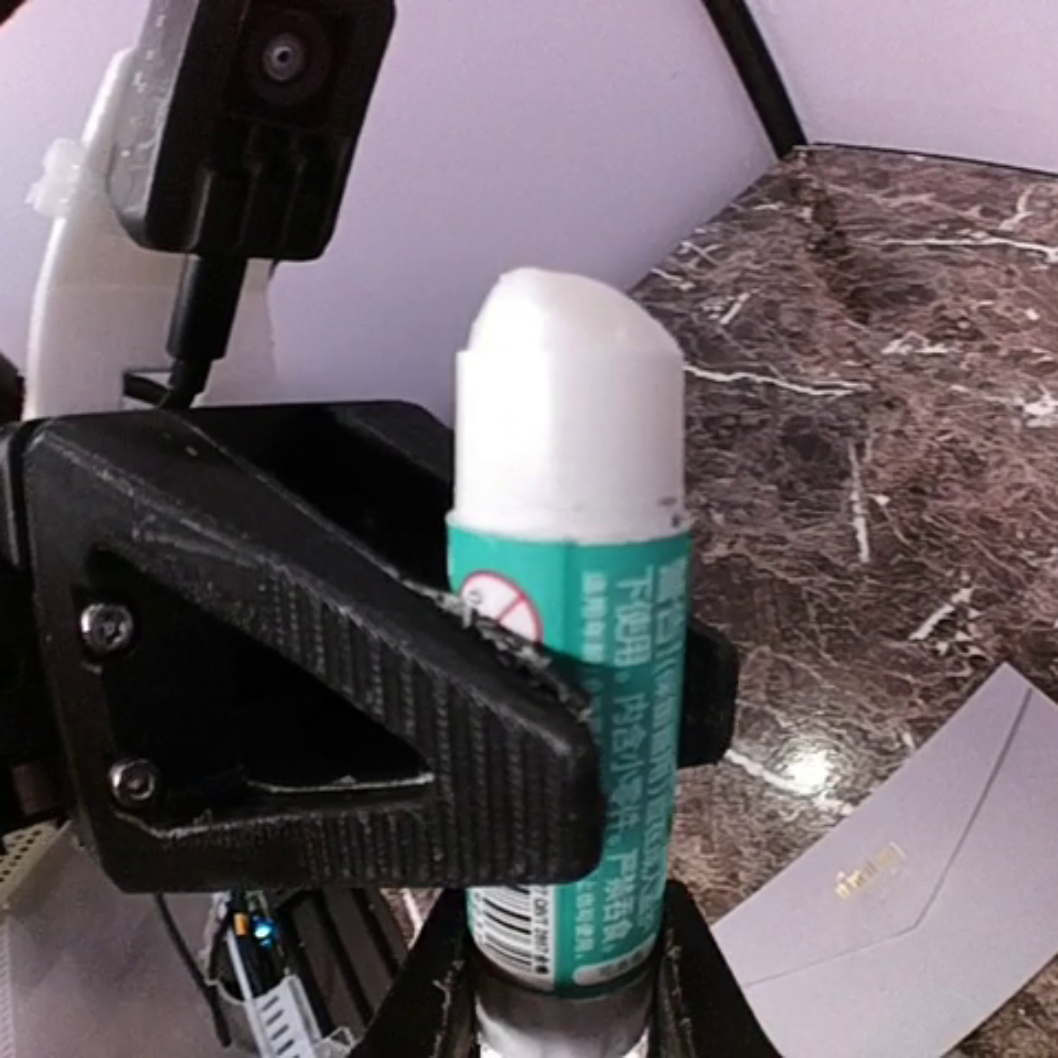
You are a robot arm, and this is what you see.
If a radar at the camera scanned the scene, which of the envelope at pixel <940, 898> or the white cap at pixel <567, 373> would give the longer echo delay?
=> the envelope
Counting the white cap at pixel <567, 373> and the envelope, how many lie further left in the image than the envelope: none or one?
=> one
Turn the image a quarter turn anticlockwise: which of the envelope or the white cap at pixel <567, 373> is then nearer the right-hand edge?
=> the envelope
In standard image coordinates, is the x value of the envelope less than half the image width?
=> no
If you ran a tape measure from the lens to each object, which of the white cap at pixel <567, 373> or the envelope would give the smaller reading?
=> the white cap
